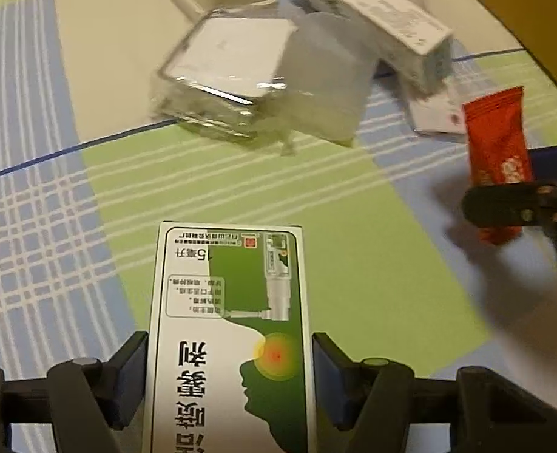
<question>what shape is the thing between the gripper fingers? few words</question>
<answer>flat rectangular box</answer>
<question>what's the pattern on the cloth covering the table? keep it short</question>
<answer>checks with white stripes</answer>
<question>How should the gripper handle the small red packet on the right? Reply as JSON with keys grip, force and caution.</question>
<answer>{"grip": "pinch across the middle", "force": "light", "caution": "don't squeeze hard, the wrapper could tear or the contents could get crushed"}</answer>
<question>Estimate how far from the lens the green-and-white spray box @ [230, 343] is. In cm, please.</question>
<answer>14.3 cm</answer>
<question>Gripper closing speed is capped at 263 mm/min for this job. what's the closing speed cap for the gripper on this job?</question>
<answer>The gripper closing speed is capped at 263 mm/min.</answer>
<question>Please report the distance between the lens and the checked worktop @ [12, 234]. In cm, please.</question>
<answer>18.7 cm</answer>
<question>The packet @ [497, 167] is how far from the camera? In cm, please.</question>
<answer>18.6 cm</answer>
